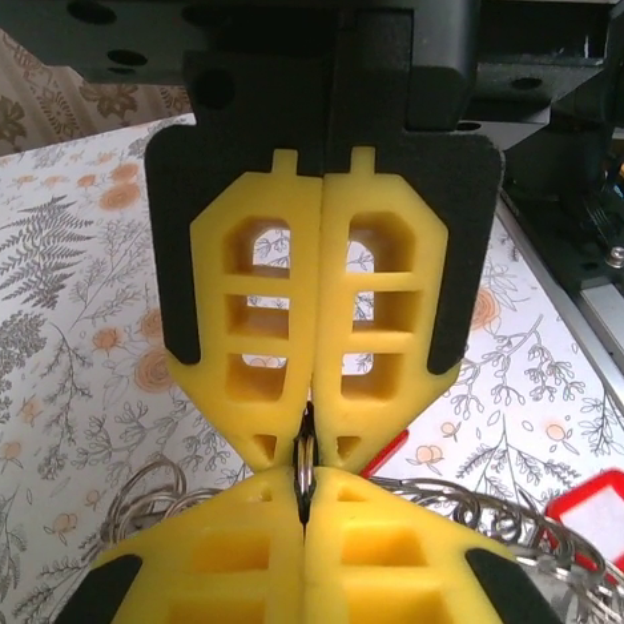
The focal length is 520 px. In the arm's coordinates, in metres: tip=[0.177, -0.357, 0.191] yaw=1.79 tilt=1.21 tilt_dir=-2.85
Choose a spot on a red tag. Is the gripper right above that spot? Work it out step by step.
Red tag: pixel (608, 518)
Spot straight below the gripper: below the picture
Offset right in the picture ≈ 0.113 m
Offset up in the picture ≈ 0.053 m
Picture right, in the arm's axes = (cos(yaw), sin(yaw)) = (cos(1.79), sin(1.79)) = (-0.217, 0.976)
Picture up, in the arm's axes = (-sin(yaw), cos(yaw)) = (-0.976, -0.217)
Move = offset right × picture right + offset up × picture up = 0.113 × (-0.217, 0.976) + 0.053 × (-0.976, -0.217) = (-0.076, 0.099) m
New position = tip + move = (0.177, -0.357) + (-0.076, 0.099) = (0.101, -0.258) m
Length of the move = √((-0.076)² + 0.099²) = 0.125 m
Lined up (within 0.02 m)? 0.125 ≥ 0.02, so no
